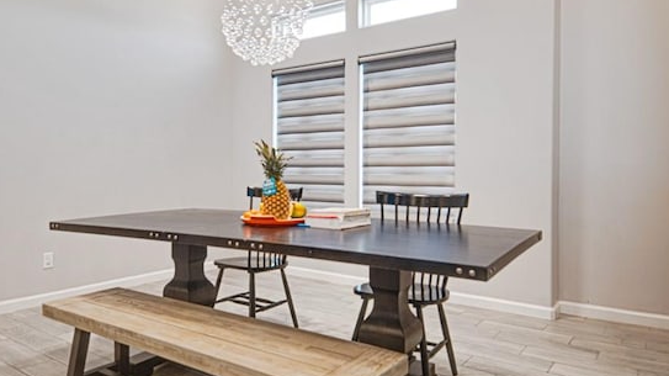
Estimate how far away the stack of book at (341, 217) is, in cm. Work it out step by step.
Edge pixels: (304, 218), (371, 218)
Actual size ≈ 32.0 cm
Size in pixels = 371 − 304 = 67 px
Focal length ≈ 480 px
Distance = focal length × actual size ÷ size in pixels = 480 × 32.0 ÷ 67 = 229.3 cm
